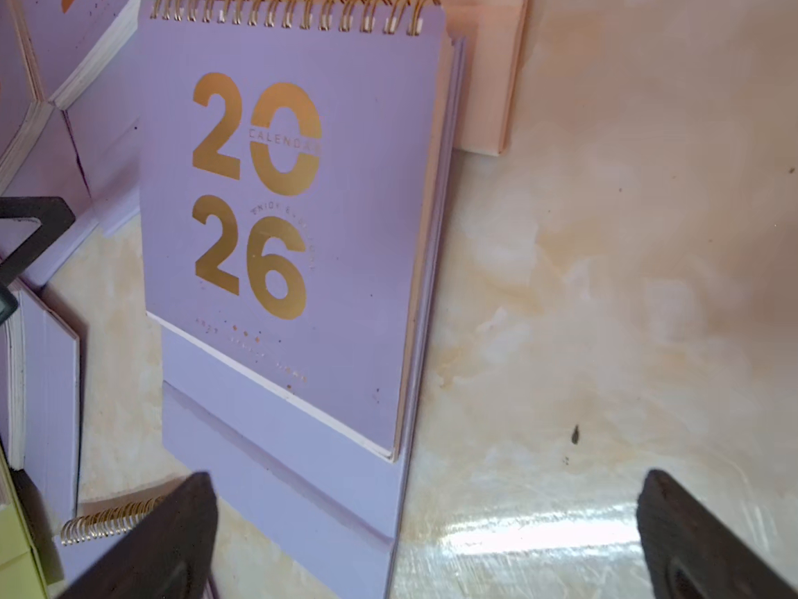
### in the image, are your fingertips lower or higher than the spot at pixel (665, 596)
higher

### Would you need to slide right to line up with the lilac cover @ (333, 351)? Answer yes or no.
no

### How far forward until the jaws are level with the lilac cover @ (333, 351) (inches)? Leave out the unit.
3

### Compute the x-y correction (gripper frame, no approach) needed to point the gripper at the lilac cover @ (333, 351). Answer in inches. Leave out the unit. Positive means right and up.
[-1, -1]

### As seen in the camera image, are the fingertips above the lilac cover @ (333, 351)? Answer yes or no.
no

